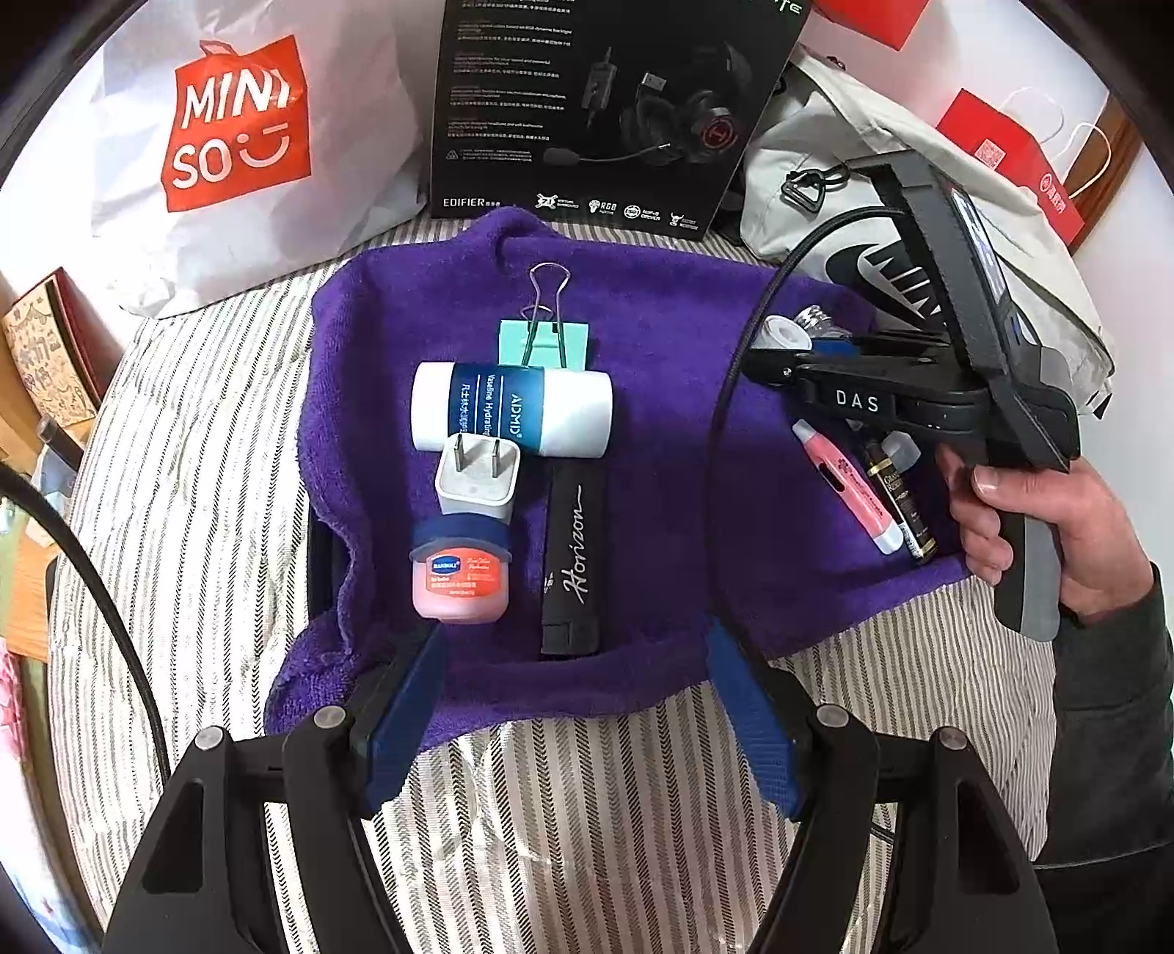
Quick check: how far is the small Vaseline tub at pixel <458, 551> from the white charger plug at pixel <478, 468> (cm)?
2.9 cm
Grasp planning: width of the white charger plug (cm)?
2.8 cm
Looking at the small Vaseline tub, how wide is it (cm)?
3.3 cm
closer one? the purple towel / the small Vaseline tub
the small Vaseline tub
